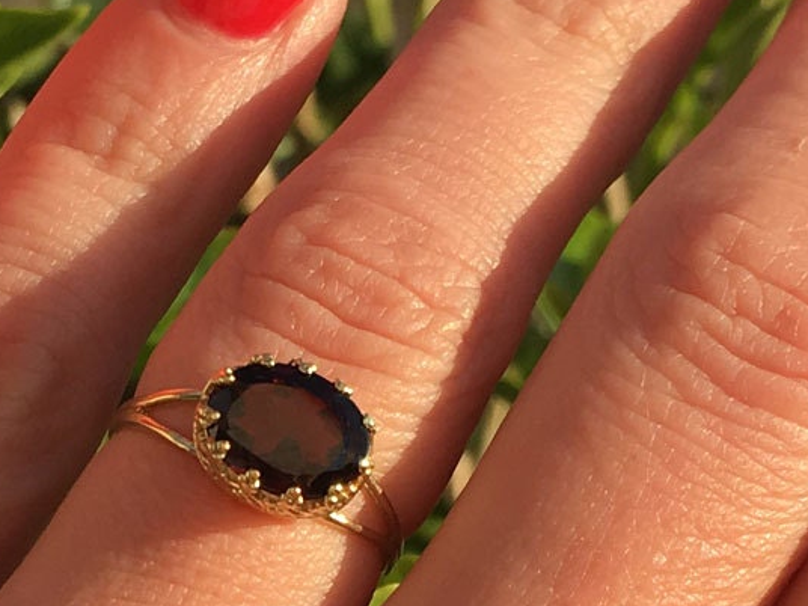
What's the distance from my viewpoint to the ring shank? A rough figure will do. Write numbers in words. One hundred sixty-three millimetres
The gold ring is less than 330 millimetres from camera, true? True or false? True
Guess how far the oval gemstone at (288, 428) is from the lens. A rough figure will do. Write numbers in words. One hundred sixty millimetres
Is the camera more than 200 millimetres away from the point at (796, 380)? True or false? False
